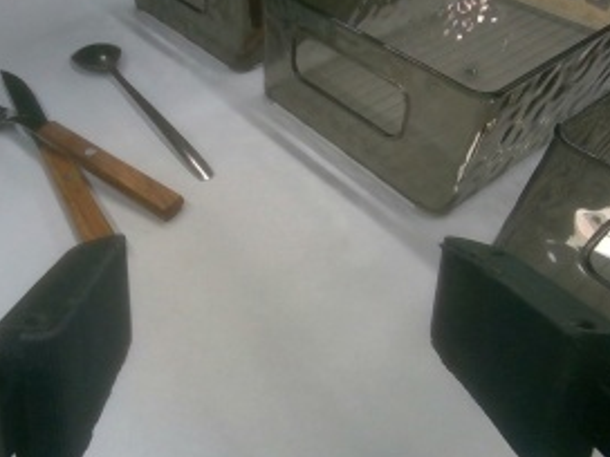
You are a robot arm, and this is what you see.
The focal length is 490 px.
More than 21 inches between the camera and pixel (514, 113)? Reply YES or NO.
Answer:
NO.
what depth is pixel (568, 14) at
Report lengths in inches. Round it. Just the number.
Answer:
17
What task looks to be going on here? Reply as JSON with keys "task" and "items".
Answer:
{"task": "probably sorting utensils into bins", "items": ["metal spoon", "wooden-handled utensils", "translucent grey bins"]}
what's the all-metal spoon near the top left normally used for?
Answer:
stirring or scooping food and drinks
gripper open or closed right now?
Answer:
The gripper is open, with a wide gap between its two fingers.
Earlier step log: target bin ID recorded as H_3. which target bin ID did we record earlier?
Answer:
The recorded target bin ID was H_3.
